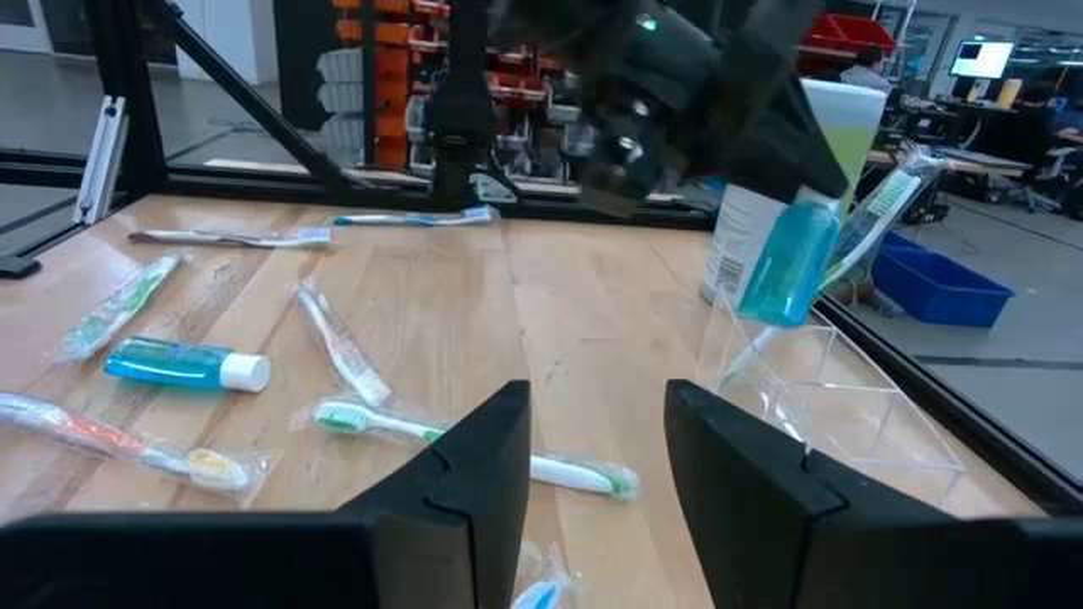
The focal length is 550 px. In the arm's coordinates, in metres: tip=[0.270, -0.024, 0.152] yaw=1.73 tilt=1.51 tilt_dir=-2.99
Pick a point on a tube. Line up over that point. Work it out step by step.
Tube: pixel (786, 263)
Where the gripper would land: below the picture
Offset right in the picture ≈ 0.128 m
Offset up in the picture ≈ 0.196 m
Picture right, in the arm's axes = (cos(yaw), sin(yaw)) = (cos(1.73), sin(1.73)) = (-0.159, 0.987)
Picture up, in the arm's axes = (-sin(yaw), cos(yaw)) = (-0.987, -0.159)
Move = offset right × picture right + offset up × picture up = 0.128 × (-0.159, 0.987) + 0.196 × (-0.987, -0.159) = (-0.214, 0.095) m
Goal = tip + move = (0.270, -0.024) + (-0.214, 0.095) = (0.056, 0.071) m
Length of the move = √((-0.214)² + 0.095²) = 0.234 m
Lined up to begin with (within 0.02 m)? 0.234 ≥ 0.02, so no
